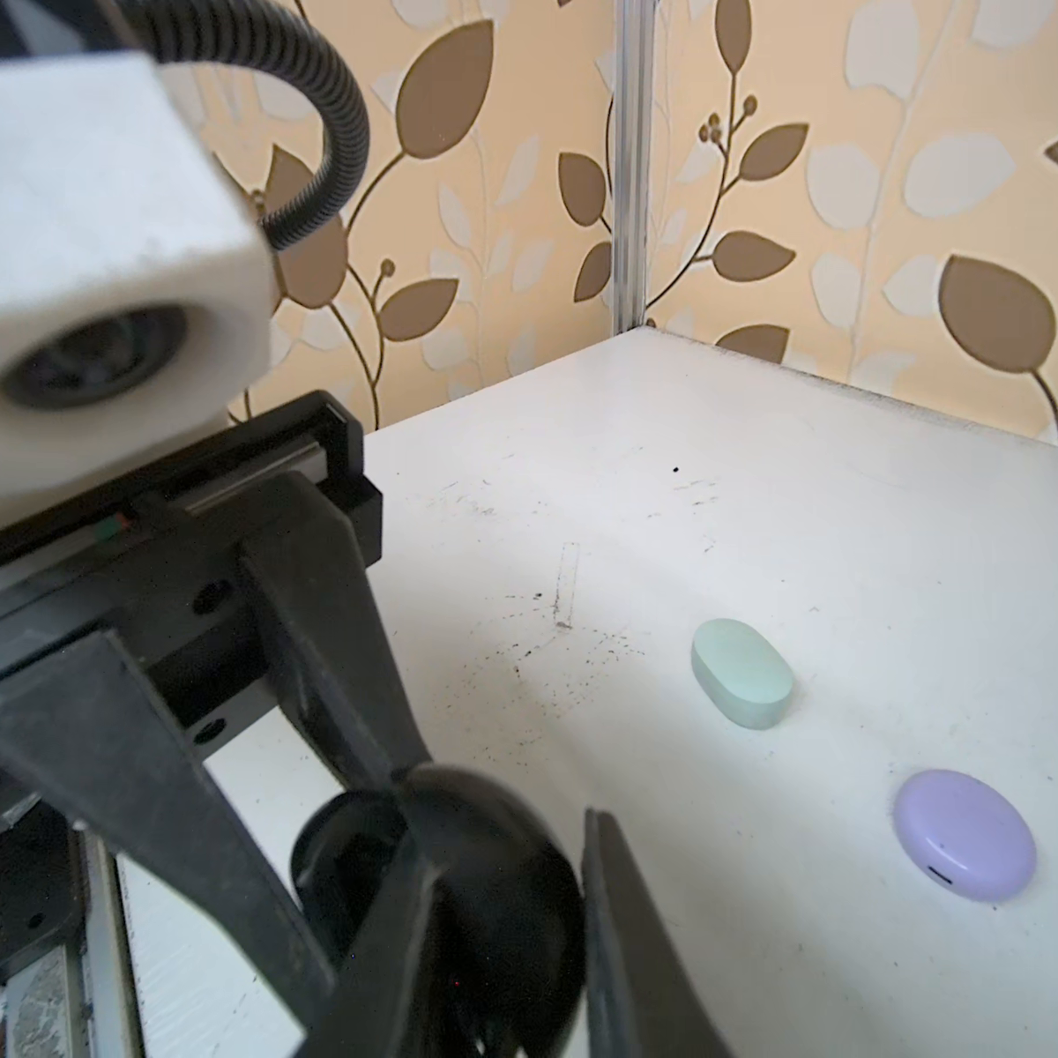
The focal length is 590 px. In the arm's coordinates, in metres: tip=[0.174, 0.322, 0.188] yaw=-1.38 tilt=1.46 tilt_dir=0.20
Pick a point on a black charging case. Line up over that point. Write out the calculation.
Black charging case: pixel (494, 871)
Spot straight below the gripper: (503, 851)
Gap right in the picture ≈ 0.000 m
Gap up in the picture ≈ -0.008 m
Picture right, in the arm's axes = (cos(yaw), sin(yaw)) = (cos(-1.38), sin(-1.38)) = (0.190, -0.982)
Picture up, in the arm's axes = (-sin(yaw), cos(yaw)) = (0.982, 0.190)
Move = gap right × picture right + gap up × picture up = 0.000 × (0.190, -0.982) + (-0.008) × (0.982, 0.190) = (-0.008, -0.002) m
Goal = tip + move = (0.174, 0.322) + (-0.008, -0.002) = (0.166, 0.320) m
Distance to move = √((-0.008)² + (-0.002)²) = 0.008 m
Lined up before the move (within 0.02 m)? 0.008 < 0.02, so yes
